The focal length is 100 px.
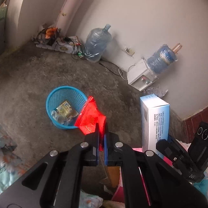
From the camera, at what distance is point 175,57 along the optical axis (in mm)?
837

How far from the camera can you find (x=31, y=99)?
1.925 feet

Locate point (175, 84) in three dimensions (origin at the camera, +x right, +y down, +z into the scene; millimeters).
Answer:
(1274, -331, 1393)

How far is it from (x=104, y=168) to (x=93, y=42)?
48.23 inches

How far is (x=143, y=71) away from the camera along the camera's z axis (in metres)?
1.115

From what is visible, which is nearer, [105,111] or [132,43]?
[105,111]

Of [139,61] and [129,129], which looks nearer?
[129,129]

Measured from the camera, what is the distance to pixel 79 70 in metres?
0.964

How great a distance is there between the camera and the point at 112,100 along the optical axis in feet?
3.320

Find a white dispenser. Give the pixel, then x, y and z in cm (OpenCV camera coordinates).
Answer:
(141, 78), at (50.1, -33.4, 120.7)

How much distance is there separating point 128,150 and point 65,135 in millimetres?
655

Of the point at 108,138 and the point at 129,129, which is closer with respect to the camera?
the point at 108,138

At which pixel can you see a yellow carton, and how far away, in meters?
(66,108), 0.631 meters

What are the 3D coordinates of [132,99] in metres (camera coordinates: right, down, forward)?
(0.355, -0.051, 1.210)

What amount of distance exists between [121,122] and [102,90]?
374mm

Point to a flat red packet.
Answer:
(91,117)

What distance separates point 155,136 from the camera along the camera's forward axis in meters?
0.115

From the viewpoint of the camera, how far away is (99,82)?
1.042 metres

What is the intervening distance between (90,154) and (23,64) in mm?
1015

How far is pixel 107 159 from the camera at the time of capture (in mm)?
67

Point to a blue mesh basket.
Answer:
(53, 96)
